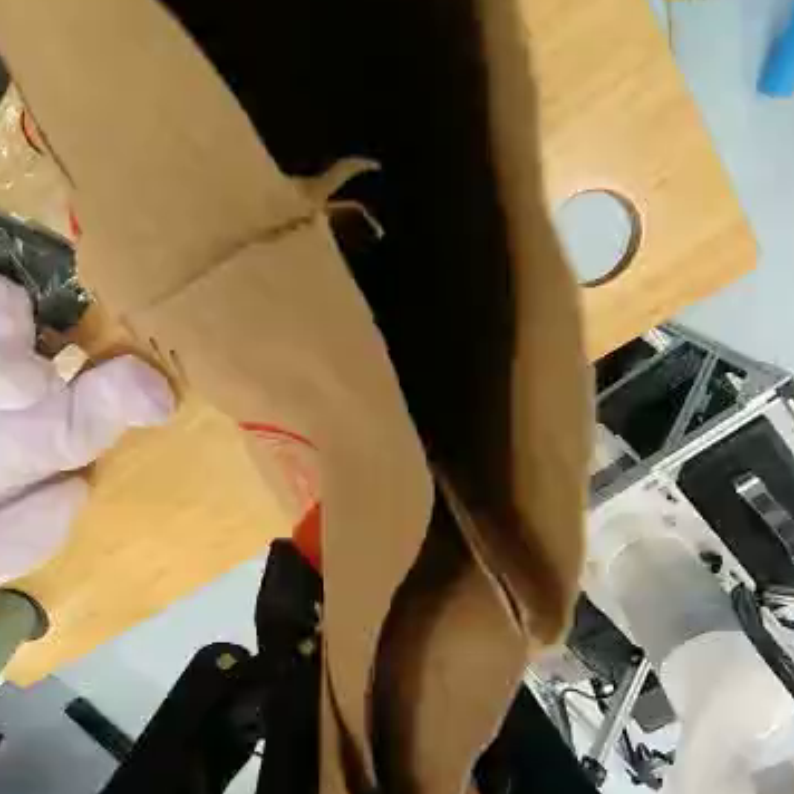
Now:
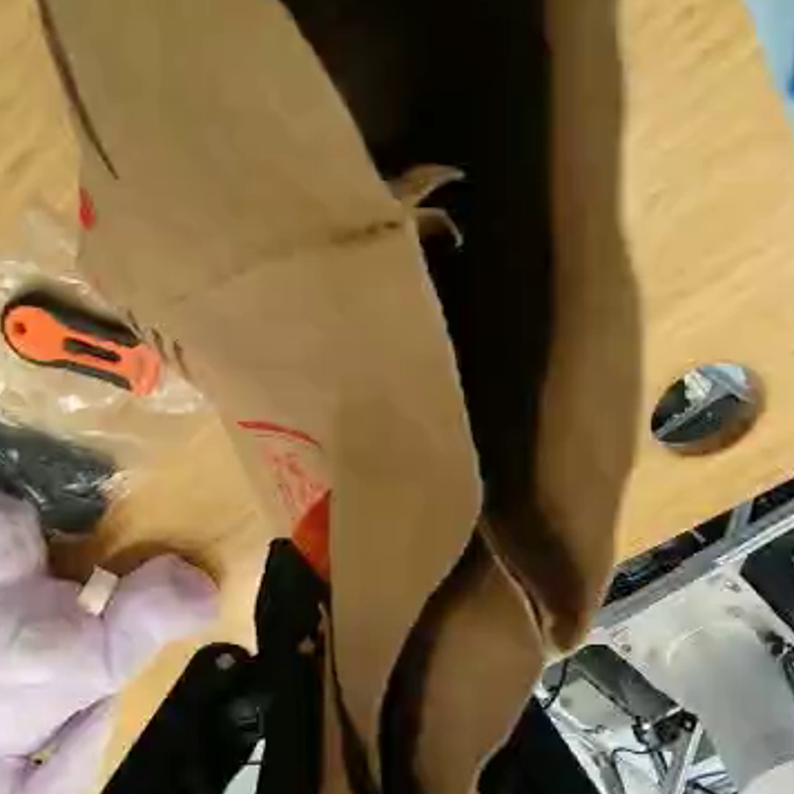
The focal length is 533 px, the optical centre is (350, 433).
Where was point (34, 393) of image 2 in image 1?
[43, 189]
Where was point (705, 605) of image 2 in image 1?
[641, 515]
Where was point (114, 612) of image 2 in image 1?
[82, 385]
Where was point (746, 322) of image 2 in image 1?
[617, 151]
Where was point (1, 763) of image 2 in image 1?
out of view
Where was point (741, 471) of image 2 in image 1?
[628, 304]
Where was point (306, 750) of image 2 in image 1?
on the gripper
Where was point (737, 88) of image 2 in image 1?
out of view
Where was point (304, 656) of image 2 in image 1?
on the gripper
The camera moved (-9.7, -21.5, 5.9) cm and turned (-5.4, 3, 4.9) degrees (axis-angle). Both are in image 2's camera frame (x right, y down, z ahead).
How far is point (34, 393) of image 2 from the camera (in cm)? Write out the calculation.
Same point in image 1: (43, 189)
Lens distortion: small
Without the rotation = (43, 189) rotated by (5.4, -3, -4.9) degrees = (-36, 147)
Parallax in y = 147 - 393 = -246 px
Pixels from centre = 147 - 433 = -286 px
Depth = (focal length * move down - pixels from centre * move ahead) / parallax = (533 * (-21.5) - (-286) * 5.9) / (-246) = (-11459.5 - (-1687.4)) / (-246) = -9772.1 / (-246) = 39.7 cm
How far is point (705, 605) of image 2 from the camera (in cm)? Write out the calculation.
Same point in image 1: (641, 515)
Lens distortion: small
Without the rotation = (641, 515) rotated by (5.4, -3, -4.9) degrees = (607, 440)
Parallax in y = 440 - 605 = -165 px
Pixels from centre = 440 - 433 = 7 px
Depth = (focal length * move down - pixels from centre * move ahead) / parallax = (533 * (-21.5) - 7 * 5.9) / (-165) = (-11459.5 - 41.3) / (-165) = -11500.8 / (-165) = 69.7 cm
